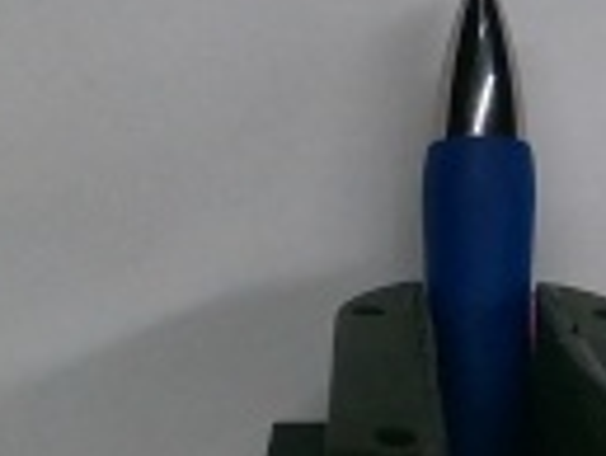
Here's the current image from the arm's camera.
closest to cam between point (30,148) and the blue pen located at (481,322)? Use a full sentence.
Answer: Of point (30,148) and the blue pen located at (481,322), the shallower in depth is the blue pen located at (481,322).
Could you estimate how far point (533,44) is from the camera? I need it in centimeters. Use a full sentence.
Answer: The range from the camera to point (533,44) is 11.9 cm.
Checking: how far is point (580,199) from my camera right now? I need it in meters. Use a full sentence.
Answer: From the viewpoint of this photo, point (580,199) is 0.116 m away.
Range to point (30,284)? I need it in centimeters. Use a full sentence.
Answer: Point (30,284) is at a depth of 11.7 cm.
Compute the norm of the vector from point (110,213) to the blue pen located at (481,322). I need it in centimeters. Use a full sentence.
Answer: Measured point to point, point (110,213) and the blue pen located at (481,322) are 4.7 cm apart.
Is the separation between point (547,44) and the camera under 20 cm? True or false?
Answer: true
